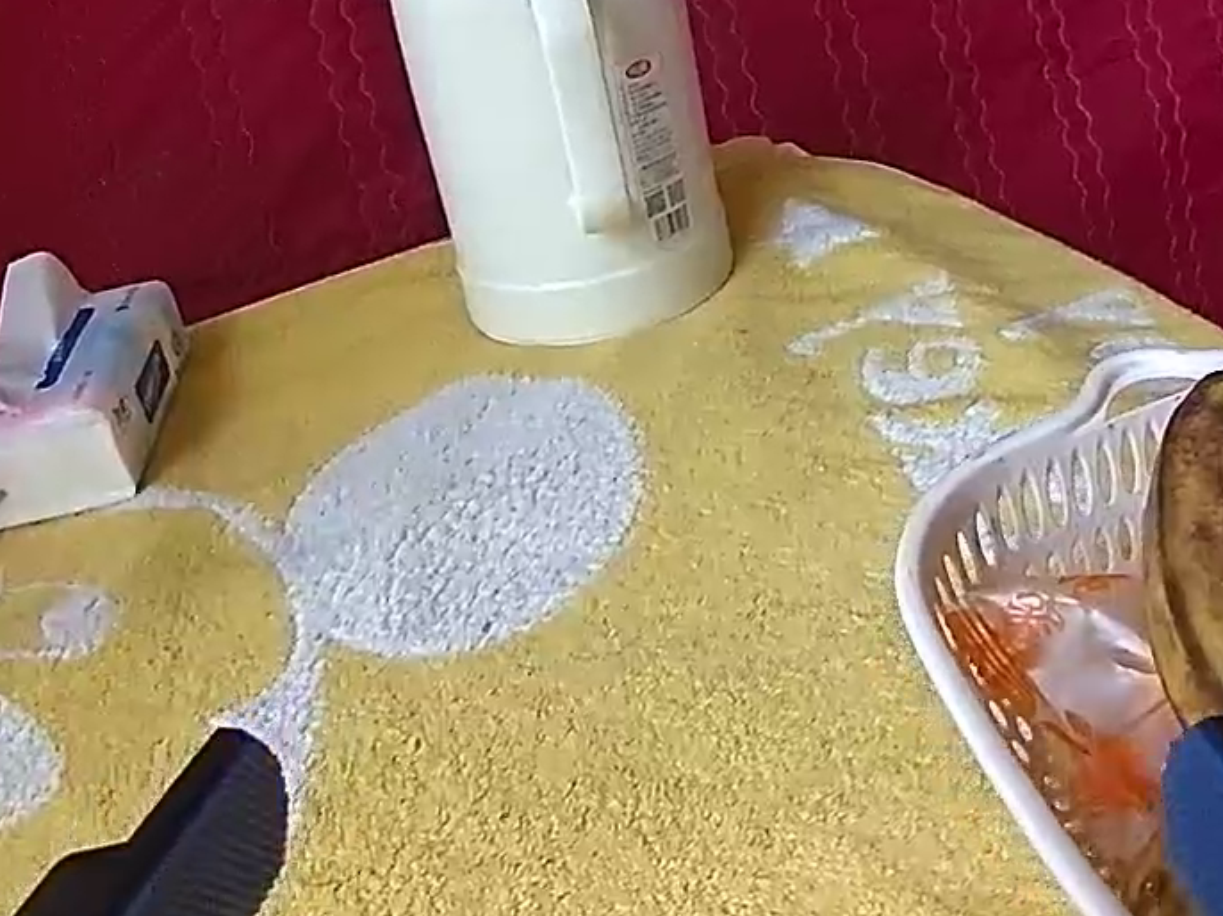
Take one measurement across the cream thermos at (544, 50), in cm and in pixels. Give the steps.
Actual span: about 11.9 cm
Endpoints: (407, 81), (687, 18)
Apparent span = sqrt((687 - 407)^2 + (81 - 18)^2) = 287 px
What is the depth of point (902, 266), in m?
0.465
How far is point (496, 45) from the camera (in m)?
0.397
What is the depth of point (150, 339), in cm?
45.8
